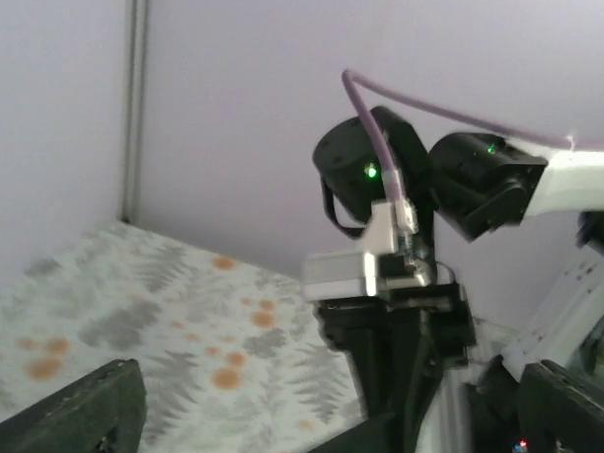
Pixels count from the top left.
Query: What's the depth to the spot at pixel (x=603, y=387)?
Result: Roughly 786 millimetres
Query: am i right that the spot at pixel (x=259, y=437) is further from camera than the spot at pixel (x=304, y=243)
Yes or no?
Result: No
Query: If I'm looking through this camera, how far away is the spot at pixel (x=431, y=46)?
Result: Roughly 699 millimetres
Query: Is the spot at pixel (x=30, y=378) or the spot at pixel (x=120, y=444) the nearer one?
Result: The spot at pixel (x=120, y=444)
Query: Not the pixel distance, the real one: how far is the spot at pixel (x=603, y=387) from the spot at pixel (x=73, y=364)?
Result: Roughly 921 millimetres
